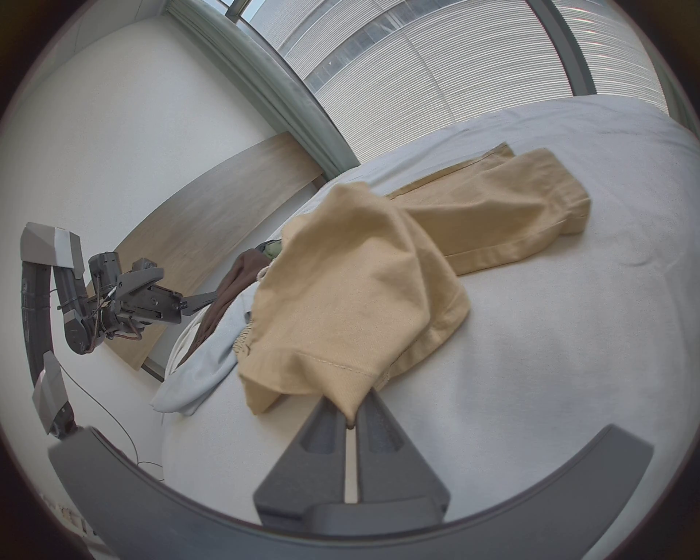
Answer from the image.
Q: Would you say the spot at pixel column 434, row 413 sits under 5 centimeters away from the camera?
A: No.
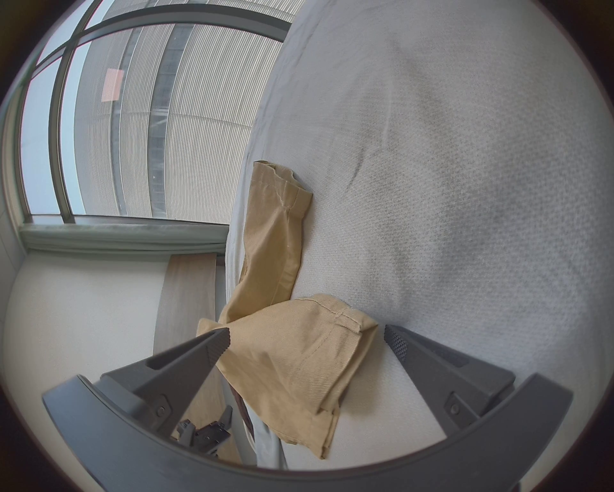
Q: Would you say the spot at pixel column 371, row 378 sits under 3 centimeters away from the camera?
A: No.
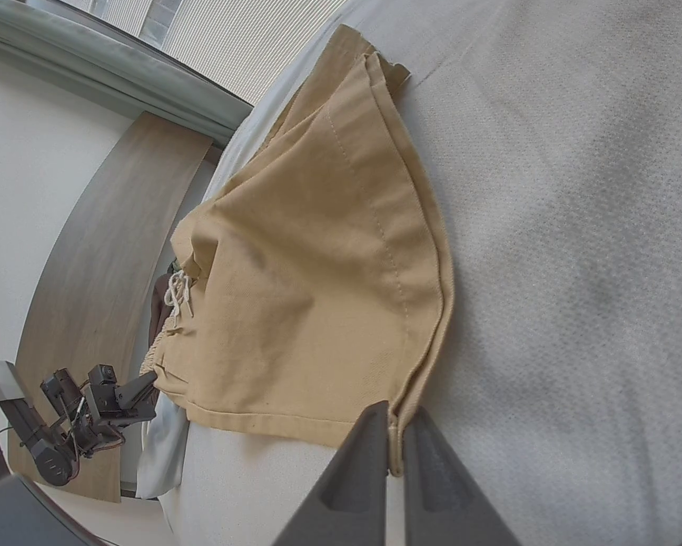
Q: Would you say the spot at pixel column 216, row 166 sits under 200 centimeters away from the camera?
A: Yes.
